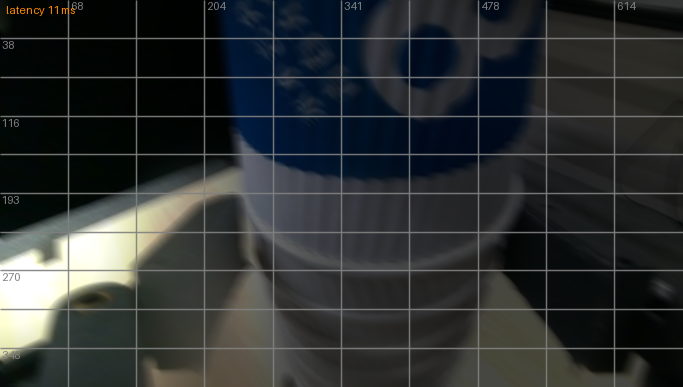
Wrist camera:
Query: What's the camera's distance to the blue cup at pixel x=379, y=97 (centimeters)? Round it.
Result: approx. 5 centimetres
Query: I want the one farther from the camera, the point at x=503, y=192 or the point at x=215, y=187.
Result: the point at x=215, y=187
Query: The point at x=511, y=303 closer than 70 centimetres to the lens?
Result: yep
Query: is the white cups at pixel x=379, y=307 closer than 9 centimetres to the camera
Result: yep
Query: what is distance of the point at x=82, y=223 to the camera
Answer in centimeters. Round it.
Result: approx. 121 centimetres
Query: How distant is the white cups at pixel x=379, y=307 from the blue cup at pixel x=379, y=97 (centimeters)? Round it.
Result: approx. 4 centimetres
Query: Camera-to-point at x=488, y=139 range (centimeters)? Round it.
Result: approx. 6 centimetres
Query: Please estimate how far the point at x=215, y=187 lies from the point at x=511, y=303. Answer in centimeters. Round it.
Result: approx. 43 centimetres
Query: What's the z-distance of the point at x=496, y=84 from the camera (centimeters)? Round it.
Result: approx. 5 centimetres
